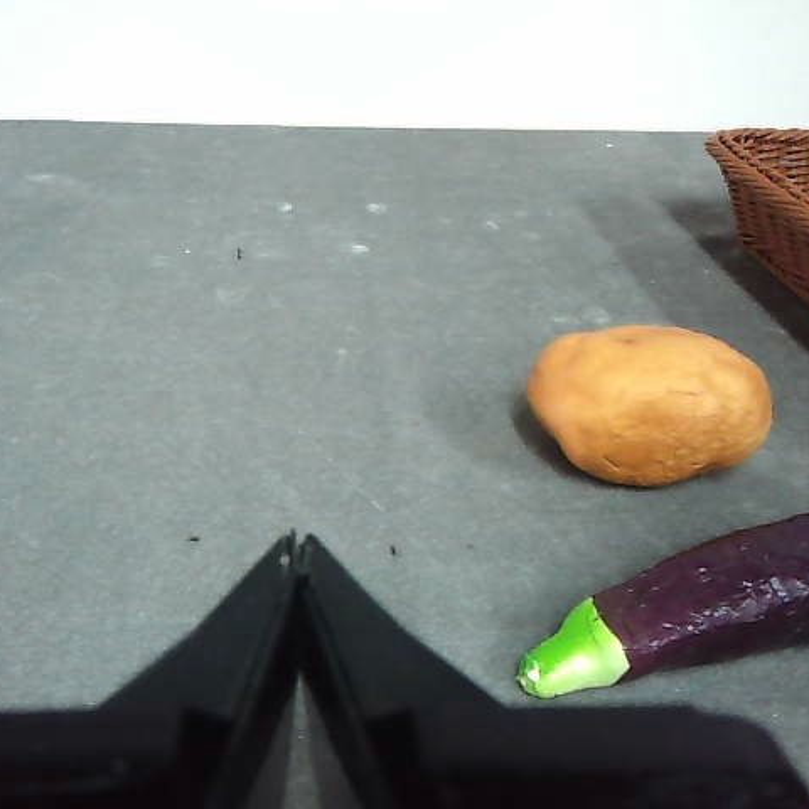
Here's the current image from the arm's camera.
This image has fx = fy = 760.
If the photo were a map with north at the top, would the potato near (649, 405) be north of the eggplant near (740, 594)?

yes

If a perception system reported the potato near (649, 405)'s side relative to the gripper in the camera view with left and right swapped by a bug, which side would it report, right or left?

left

